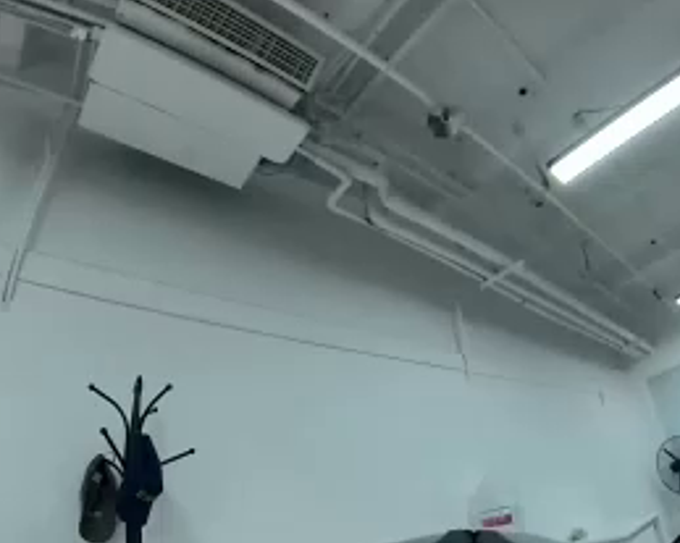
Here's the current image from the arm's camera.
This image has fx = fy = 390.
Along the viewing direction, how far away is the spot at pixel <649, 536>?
~2.690 m.
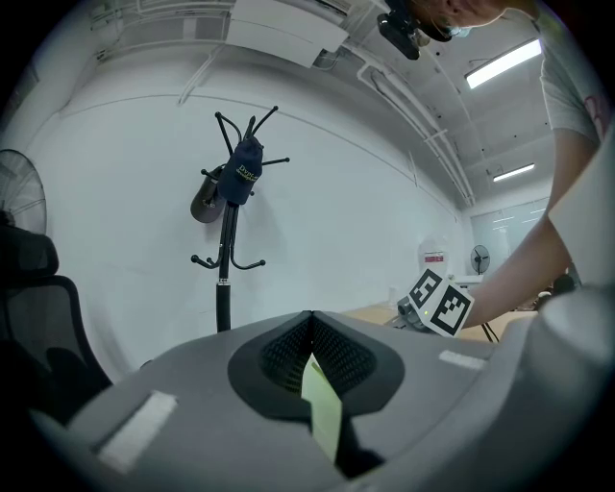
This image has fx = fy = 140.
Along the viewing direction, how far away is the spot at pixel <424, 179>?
~1.820 m.
